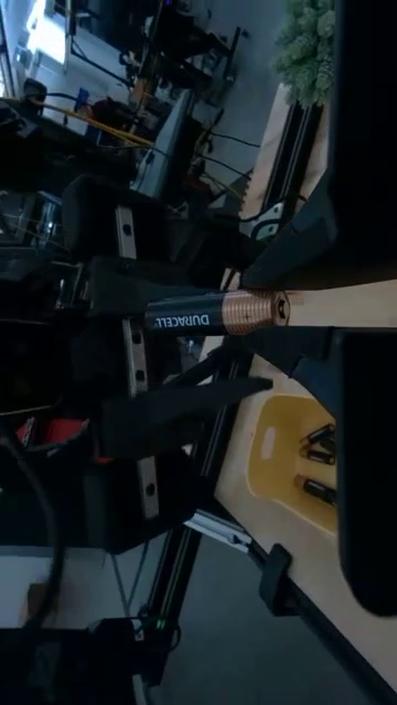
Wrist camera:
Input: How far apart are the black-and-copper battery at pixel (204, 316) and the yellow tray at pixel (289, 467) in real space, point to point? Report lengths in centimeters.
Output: 30.4
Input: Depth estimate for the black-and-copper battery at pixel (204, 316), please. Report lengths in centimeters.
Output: 11.3
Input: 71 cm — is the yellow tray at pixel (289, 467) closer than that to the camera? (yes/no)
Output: Yes
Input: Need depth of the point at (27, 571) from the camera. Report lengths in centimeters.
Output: 348.9
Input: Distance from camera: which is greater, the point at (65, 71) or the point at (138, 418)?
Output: point at (65, 71)
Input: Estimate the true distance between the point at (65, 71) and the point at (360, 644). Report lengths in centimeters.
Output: 565.3
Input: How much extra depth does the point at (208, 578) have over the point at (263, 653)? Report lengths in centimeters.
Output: 44.2
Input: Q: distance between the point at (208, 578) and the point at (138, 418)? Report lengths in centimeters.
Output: 201.9
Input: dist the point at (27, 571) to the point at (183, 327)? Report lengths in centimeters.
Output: 435.8
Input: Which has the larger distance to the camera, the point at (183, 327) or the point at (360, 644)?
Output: point at (360, 644)
